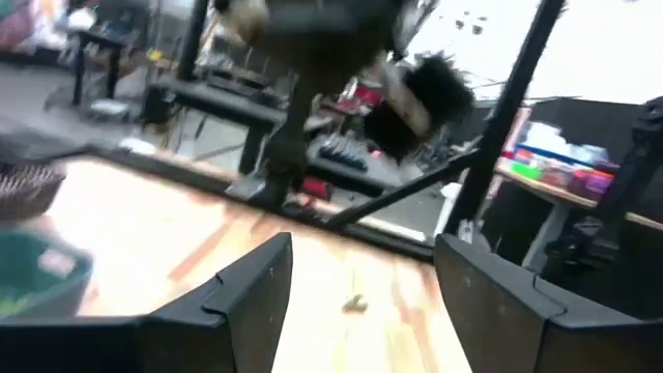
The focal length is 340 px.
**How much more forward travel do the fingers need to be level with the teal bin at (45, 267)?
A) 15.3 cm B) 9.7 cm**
A

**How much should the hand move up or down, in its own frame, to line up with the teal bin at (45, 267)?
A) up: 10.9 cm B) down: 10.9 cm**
B

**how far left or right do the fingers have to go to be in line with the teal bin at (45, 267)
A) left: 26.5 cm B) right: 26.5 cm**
A

